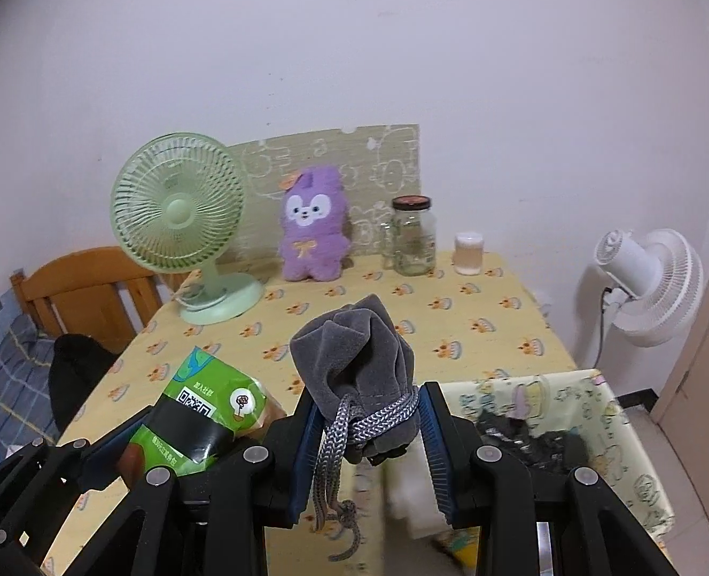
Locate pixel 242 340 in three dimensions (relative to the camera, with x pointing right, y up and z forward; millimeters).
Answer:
(-175, -79, 489)

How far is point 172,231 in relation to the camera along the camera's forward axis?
0.423 m

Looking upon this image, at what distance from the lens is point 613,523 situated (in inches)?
1.61

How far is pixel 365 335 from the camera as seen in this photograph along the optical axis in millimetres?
100

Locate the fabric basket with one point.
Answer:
(636, 465)

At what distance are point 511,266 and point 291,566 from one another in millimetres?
739

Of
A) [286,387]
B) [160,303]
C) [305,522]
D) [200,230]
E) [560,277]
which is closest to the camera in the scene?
[305,522]

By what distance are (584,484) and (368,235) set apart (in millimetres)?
684

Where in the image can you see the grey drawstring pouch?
(355, 368)

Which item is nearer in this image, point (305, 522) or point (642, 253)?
point (305, 522)

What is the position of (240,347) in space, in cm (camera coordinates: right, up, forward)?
(-17.3, -8.7, 47.3)

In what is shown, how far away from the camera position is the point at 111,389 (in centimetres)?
39.4

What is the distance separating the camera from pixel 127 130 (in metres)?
0.601

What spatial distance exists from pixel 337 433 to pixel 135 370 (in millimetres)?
499

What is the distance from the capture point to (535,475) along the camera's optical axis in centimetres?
6.6

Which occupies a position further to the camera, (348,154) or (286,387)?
(348,154)

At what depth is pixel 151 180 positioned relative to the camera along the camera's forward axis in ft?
1.276

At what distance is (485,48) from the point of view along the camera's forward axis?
506 mm

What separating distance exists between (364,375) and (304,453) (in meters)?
0.033
